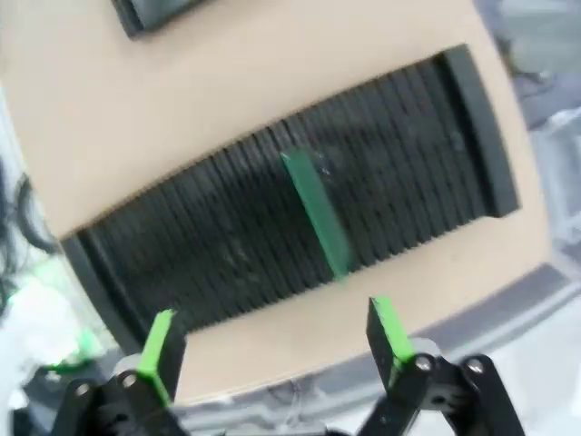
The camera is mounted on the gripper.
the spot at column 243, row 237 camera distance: 34 centimetres
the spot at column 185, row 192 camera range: 33 centimetres
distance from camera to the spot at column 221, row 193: 33 centimetres
